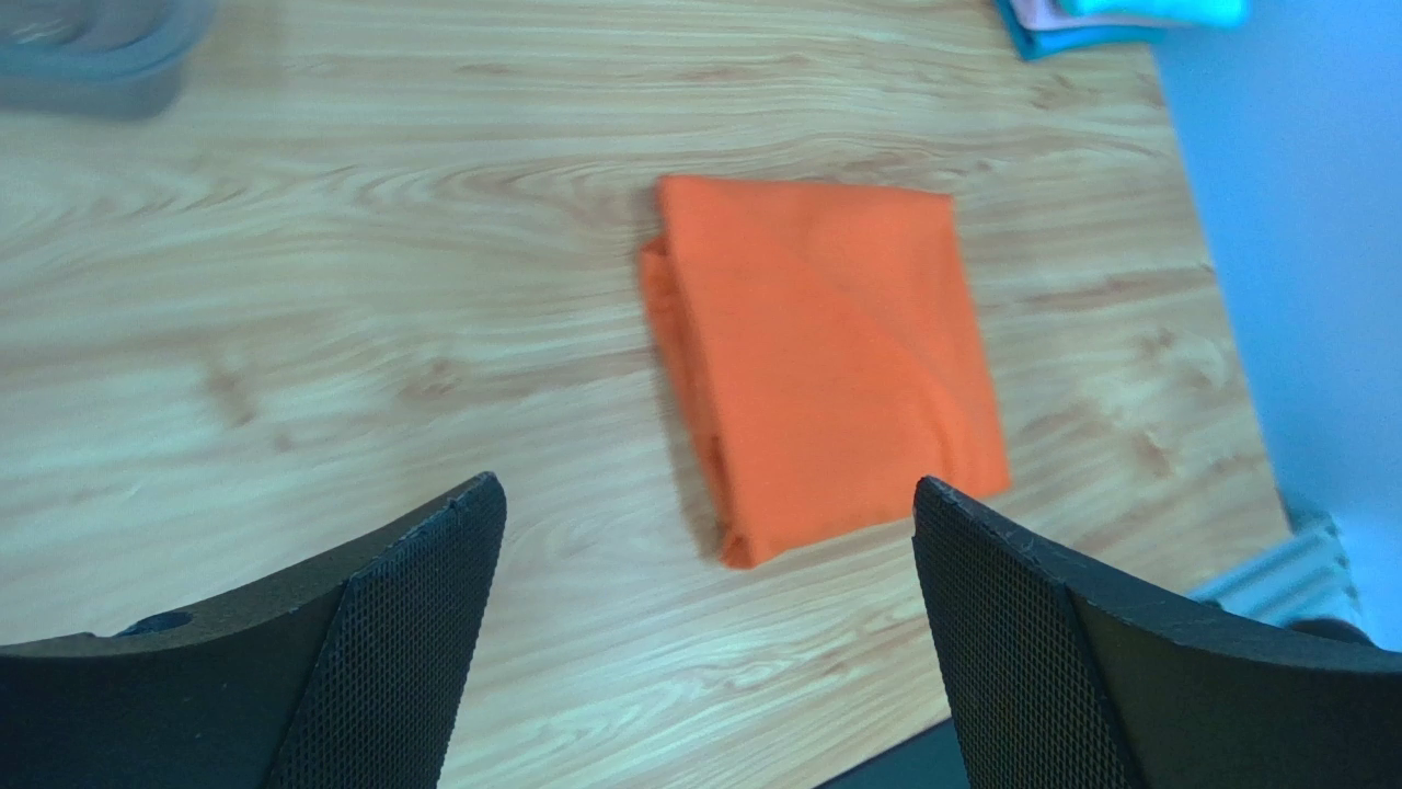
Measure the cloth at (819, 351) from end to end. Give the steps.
Actual size ≈ 21.1 cm
Endpoints: (782, 183), (859, 527)
Apparent size = √((859 - 782)² + (527 - 183)²) = 353 px
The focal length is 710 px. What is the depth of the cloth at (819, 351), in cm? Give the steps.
Distance = focal length × actual size / apparent size = 710 × 21.1 / 353 = 42.4 cm
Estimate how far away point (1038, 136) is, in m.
0.582
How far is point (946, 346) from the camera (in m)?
0.466
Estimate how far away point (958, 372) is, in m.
0.464
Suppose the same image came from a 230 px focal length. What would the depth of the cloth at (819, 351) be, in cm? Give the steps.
Distance = focal length × actual size / apparent size = 230 × 21.1 / 353 = 13.7 cm
